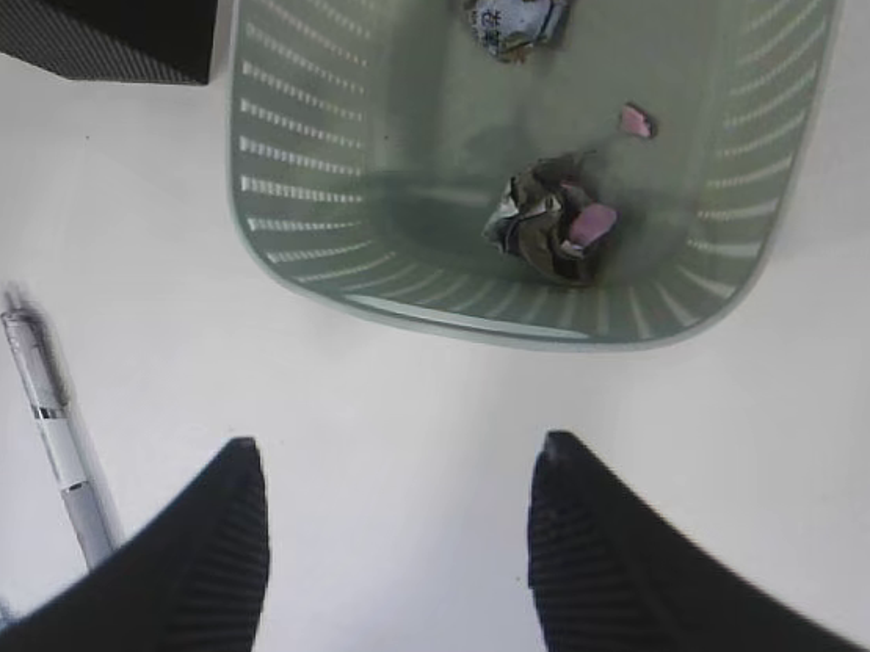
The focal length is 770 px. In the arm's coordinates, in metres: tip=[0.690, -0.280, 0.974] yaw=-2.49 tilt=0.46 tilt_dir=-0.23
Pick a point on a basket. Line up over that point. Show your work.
Basket: pixel (522, 317)
Where the gripper would land: (522, 327)
Gap right in the picture ≈ 0.007 m
Gap up in the picture ≈ 0.011 m
Picture right, in the arm's axes = (cos(yaw), sin(yaw)) = (cos(-2.49), sin(-2.49)) = (-0.795, -0.606)
Picture up, in the arm's axes = (-sin(yaw), cos(yaw)) = (0.606, -0.795)
Move = gap right × picture right + gap up × picture up = 0.007 × (-0.795, -0.606) + 0.011 × (0.606, -0.795) = (0.001, -0.013) m
New position = tip + move = (0.690, -0.280) + (0.001, -0.013) = (0.691, -0.293) m
Length of the move = √(0.001² + (-0.013)²) = 0.013 m
Lined up already (within 0.02 m)? 0.013 < 0.02, so yes
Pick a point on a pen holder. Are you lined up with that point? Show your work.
Pen holder: pixel (68, 2)
Where the gripper would land: (522, 327)
Gap right in the picture ≈ -0.134 m
Gap up in the picture ≈ 0.108 m
Picture right, in the arm's axes = (cos(yaw), sin(yaw)) = (cos(-2.49), sin(-2.49)) = (-0.795, -0.606)
Picture up, in the arm's axes = (-sin(yaw), cos(yaw)) = (0.606, -0.795)
Move = gap right × picture right + gap up × picture up = -0.134 × (-0.795, -0.606) + 0.108 × (0.606, -0.795) = (0.172, -0.005) m
New position = tip + move = (0.690, -0.280) + (0.172, -0.005) = (0.862, -0.285) m
Length of the move = √(0.172² + (-0.005)²) = 0.172 m
Lined up (within 0.02 m)? 0.172 ≥ 0.02, so no
